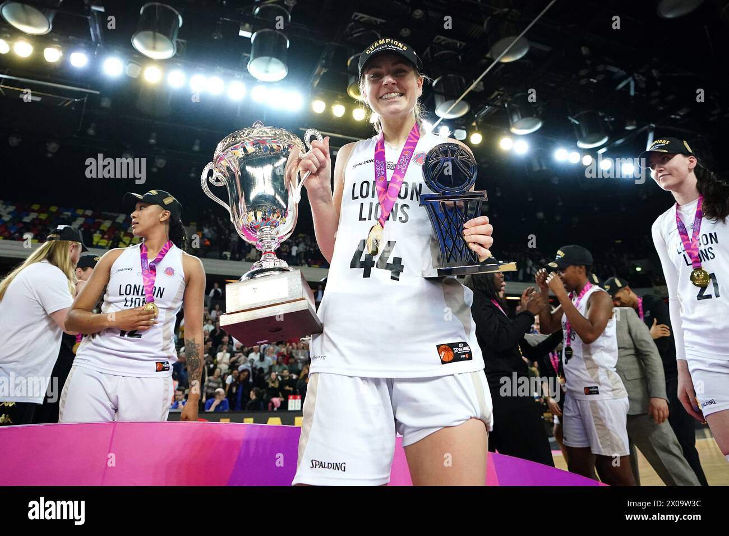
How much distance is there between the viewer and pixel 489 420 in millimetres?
1191

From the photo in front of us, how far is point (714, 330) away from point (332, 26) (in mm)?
6853

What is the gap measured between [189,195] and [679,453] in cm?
1370

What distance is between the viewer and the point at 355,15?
7.54 meters

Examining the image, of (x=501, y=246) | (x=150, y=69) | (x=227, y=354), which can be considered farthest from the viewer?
(x=501, y=246)

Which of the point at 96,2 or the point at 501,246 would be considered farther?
the point at 501,246

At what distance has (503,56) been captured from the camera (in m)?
6.79

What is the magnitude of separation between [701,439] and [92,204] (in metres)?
15.3

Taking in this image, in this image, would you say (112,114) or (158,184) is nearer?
(112,114)

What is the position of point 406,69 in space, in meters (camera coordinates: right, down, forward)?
(0.12, -0.57, 1.39)

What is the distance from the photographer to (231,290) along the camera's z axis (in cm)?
125

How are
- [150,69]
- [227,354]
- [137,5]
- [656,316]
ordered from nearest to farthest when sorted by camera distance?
[656,316], [137,5], [150,69], [227,354]

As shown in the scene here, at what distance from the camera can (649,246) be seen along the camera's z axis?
54.6ft

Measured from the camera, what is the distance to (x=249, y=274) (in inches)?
53.5

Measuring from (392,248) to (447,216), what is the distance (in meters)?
0.16

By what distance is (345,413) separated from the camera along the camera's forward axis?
112cm

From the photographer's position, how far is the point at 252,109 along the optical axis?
9.50 metres

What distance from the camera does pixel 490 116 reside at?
1004 centimetres

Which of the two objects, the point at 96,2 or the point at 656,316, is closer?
the point at 656,316

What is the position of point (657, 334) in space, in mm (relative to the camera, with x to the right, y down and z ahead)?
(2365, 536, 3902)

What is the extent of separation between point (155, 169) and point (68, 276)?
35.9ft

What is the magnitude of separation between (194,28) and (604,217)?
14.5 meters

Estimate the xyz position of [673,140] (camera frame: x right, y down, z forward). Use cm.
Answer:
(149, -61, 233)
